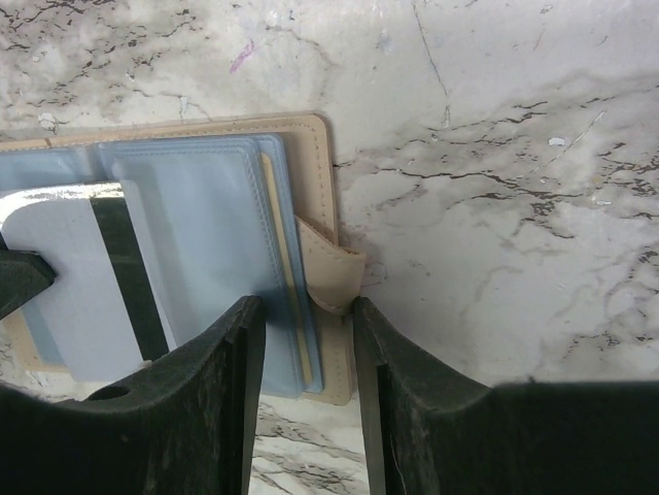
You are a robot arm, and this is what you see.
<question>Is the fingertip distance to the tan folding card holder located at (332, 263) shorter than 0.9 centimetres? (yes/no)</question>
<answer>No.</answer>
